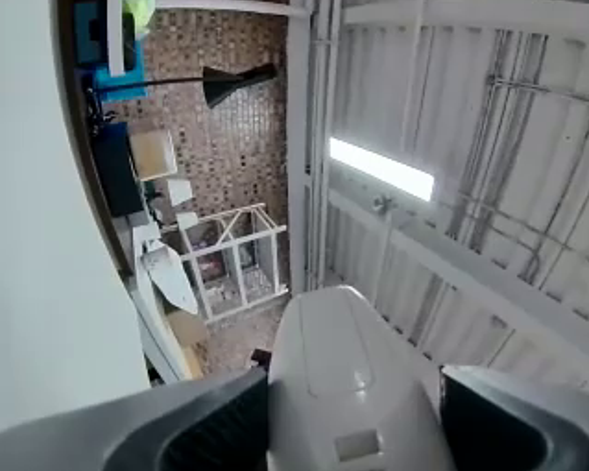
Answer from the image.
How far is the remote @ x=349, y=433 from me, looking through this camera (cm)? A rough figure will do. 9
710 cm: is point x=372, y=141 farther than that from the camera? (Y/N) N
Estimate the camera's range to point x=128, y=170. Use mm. 657
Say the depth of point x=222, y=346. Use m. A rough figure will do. 4.25
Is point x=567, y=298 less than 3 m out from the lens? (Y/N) Y
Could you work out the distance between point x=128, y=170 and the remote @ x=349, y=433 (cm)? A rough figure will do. 75
